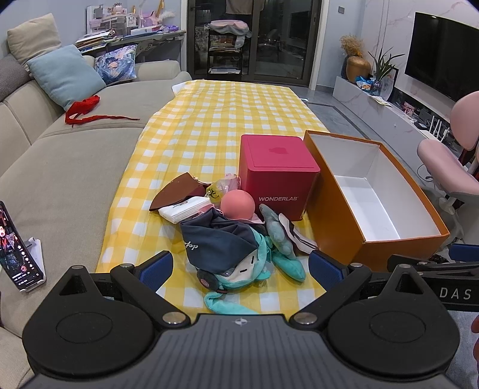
Out of the yellow checked cloth near (195, 134) and the navy cloth near (217, 242), which one is the farther away?
The yellow checked cloth is further away.
Is the width of the navy cloth near (217, 242) above 40 mm? True or false?
True
What is the distance between the teal plush doll near (283, 257) and the red cube box near (278, 171), measured point to point in millimeters?
Roughly 129 mm in a straight line.
